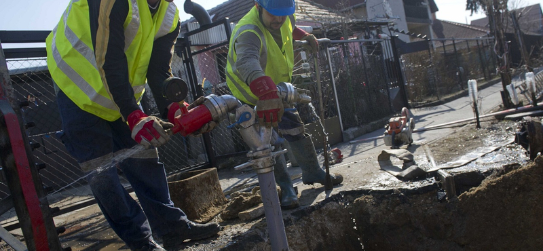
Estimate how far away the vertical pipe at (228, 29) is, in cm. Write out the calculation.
Edge pixels: (225, 17), (230, 39)
Real span ≈ 29.1 cm
Span in the image = √((230 - 225)² + (39 - 17)²) = 23 px
Focal length ≈ 400 px
Distance = focal length × real span / span in the image = 400 × 29.1 / 23 = 506.1 cm
